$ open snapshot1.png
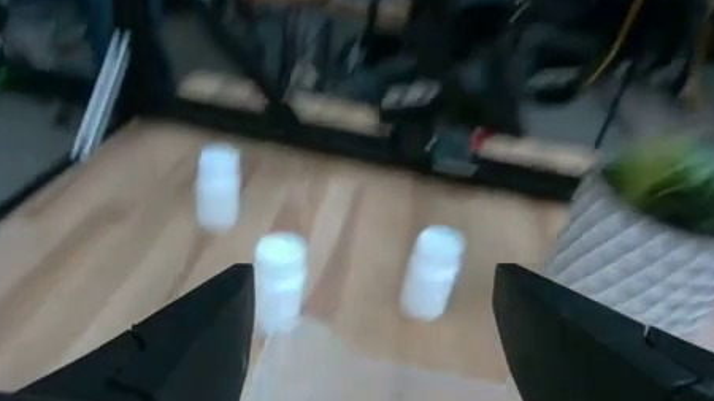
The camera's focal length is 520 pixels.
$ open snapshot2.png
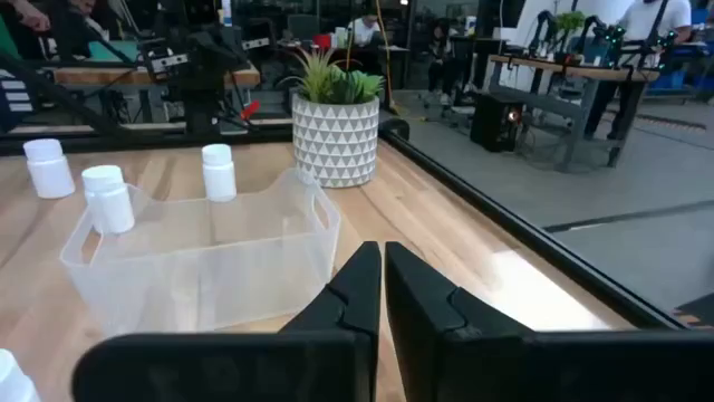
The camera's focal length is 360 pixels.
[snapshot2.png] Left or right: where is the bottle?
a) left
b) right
a)

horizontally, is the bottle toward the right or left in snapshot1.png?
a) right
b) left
b)

